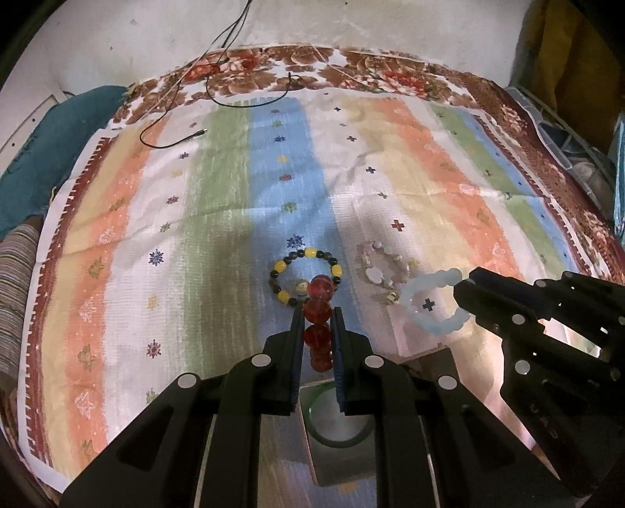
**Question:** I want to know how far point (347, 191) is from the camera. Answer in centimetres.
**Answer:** 34.1 cm.

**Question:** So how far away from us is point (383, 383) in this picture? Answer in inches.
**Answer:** 2.6 in.

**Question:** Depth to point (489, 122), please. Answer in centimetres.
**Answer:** 60.3 cm.

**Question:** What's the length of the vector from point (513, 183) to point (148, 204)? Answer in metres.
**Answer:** 0.781 m.

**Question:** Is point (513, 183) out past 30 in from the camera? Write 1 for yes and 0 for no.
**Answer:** 0

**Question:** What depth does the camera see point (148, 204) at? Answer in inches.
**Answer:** 12.4 in.

